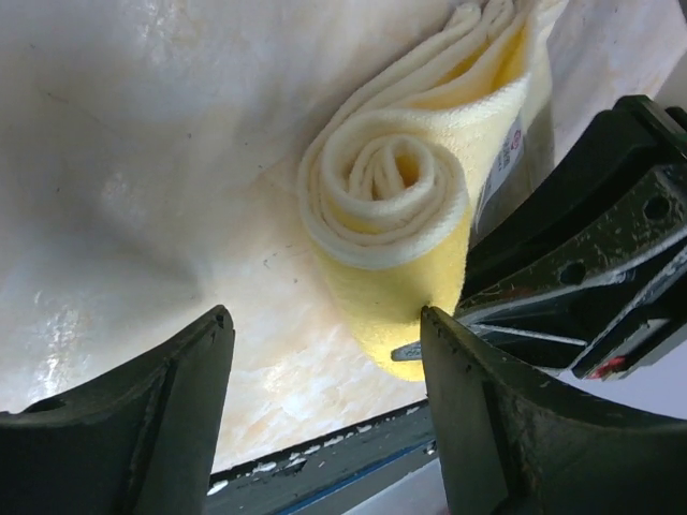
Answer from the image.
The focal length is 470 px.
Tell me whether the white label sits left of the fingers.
No
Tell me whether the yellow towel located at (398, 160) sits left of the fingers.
No
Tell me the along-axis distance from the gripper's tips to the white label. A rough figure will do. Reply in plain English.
Moving straight along its axis, the tool tip reaches the level of the white label after 79 millimeters.
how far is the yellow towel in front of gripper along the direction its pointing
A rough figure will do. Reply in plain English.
In the pointing direction, the distance still to close between the jaws and the yellow towel is 29 millimeters.
